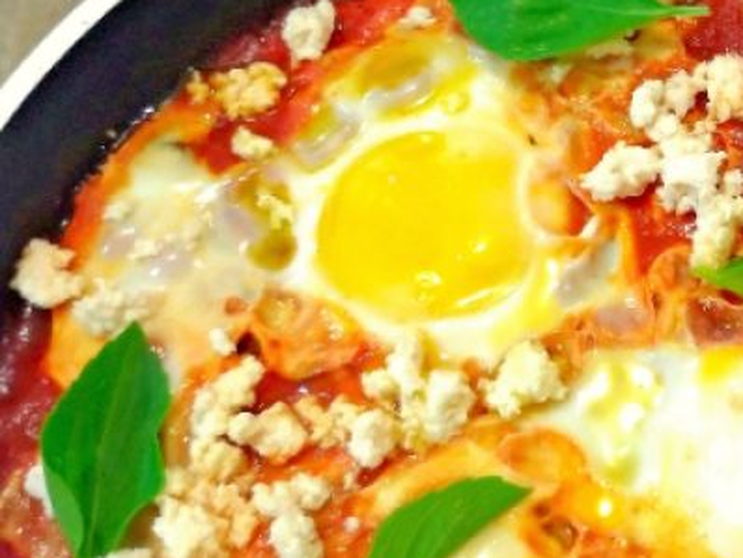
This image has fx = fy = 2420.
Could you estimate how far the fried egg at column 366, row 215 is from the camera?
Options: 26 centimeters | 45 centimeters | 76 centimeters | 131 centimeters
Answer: 45 centimeters
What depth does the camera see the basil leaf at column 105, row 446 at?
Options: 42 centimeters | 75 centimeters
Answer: 42 centimeters
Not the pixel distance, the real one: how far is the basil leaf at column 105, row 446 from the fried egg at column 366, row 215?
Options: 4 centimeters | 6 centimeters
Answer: 6 centimeters
